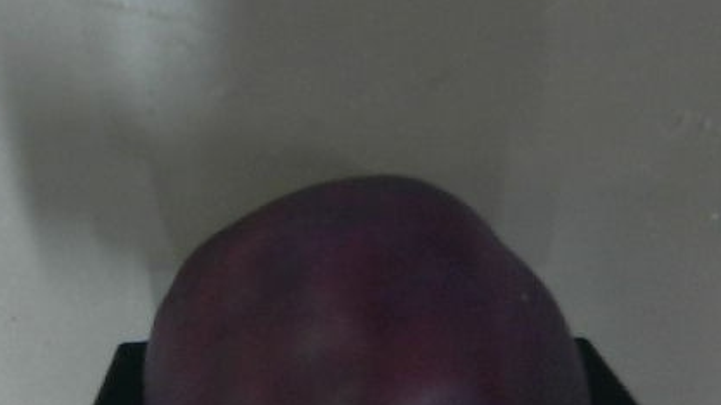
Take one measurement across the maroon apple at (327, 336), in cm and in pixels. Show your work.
True span ≈ 7.1 cm
Endpoints: (151, 336), (569, 336)
Span in pixels = 569 − 151 = 418 px
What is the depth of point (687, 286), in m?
0.167
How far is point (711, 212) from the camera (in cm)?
16.0
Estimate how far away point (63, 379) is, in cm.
17.2
